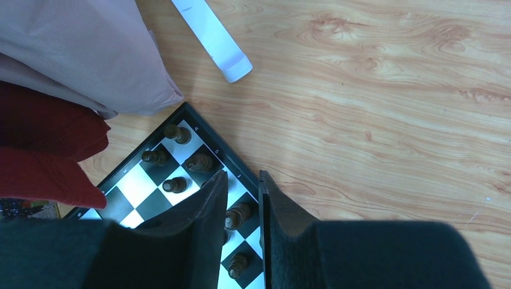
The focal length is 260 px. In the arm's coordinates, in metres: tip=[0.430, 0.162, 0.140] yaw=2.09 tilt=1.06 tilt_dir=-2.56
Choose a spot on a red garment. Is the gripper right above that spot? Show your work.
Red garment: at (53, 130)
Going straight down, the gripper lands at: (259, 183)
Error right in the picture ≈ -0.130 m
Error up in the picture ≈ 0.031 m
Picture right, in the arm's axes = (cos(yaw), sin(yaw)) = (cos(2.09), sin(2.09)) = (-0.496, 0.868)
Picture up, in the arm's axes = (-sin(yaw), cos(yaw)) = (-0.868, -0.496)
Move = error right * picture right + error up * picture up = -0.130 * (-0.496, 0.868) + 0.031 * (-0.868, -0.496) = (0.038, -0.128) m
New position = tip + move = (0.430, 0.162) + (0.038, -0.128) = (0.468, 0.034) m
Distance to move = sqrt(0.038^2 + (-0.128)^2) = 0.134 m
Lined up (within 0.02 m)? 0.134 >= 0.02, so no
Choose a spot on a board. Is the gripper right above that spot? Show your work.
Board: at (139, 200)
Going straight down, the gripper lands at: (259, 183)
Error right in the picture ≈ -0.120 m
Error up in the picture ≈ -0.018 m
Picture right, in the arm's axes = (cos(yaw), sin(yaw)) = (cos(2.09), sin(2.09)) = (-0.496, 0.868)
Picture up, in the arm's axes = (-sin(yaw), cos(yaw)) = (-0.868, -0.496)
Move = error right * picture right + error up * picture up = -0.120 * (-0.496, 0.868) + (-0.018) * (-0.868, -0.496) = (0.075, -0.095) m
New position = tip + move = (0.430, 0.162) + (0.075, -0.095) = (0.505, 0.067) m
Distance to move = sqrt(0.075^2 + (-0.095)^2) = 0.121 m
Lined up (within 0.02 m)? 0.121 >= 0.02, so no
